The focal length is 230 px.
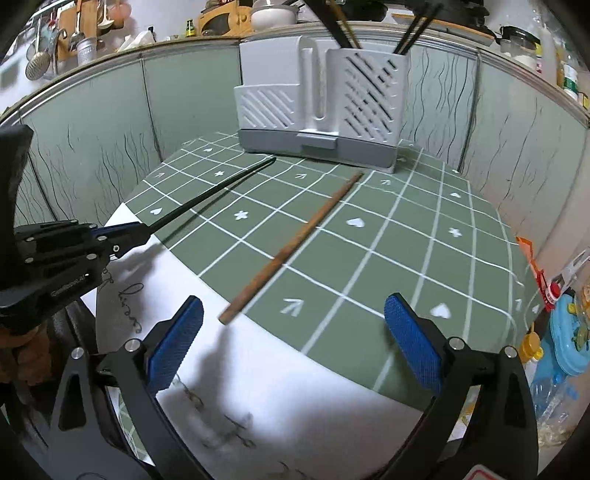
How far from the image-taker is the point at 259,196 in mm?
239

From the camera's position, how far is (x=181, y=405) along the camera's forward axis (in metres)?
0.088

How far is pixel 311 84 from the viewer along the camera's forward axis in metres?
0.243

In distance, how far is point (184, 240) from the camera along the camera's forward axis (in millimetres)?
193

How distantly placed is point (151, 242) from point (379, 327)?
0.209 meters

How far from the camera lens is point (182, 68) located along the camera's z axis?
0.581 metres

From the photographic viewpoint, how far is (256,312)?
0.142 m

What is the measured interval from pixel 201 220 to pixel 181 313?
0.140m

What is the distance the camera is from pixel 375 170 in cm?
28.7

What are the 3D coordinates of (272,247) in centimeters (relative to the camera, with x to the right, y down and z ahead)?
(-1.6, 1.0, 18.3)

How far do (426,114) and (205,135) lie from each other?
1.979 feet

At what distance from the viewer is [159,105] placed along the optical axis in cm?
59.1

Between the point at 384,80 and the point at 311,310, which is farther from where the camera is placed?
the point at 384,80

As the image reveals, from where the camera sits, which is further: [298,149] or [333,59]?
[298,149]

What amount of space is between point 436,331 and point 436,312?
0.073m

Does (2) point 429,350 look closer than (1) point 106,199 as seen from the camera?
Yes

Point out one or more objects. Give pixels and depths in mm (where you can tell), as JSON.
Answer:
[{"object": "blue toy", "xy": [568, 339]}, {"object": "wooden chopstick", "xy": [291, 247], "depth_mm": 183}, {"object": "utensil holder", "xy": [320, 110], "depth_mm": 267}]

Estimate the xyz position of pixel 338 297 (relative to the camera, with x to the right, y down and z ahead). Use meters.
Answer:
(0.031, 0.042, 0.148)
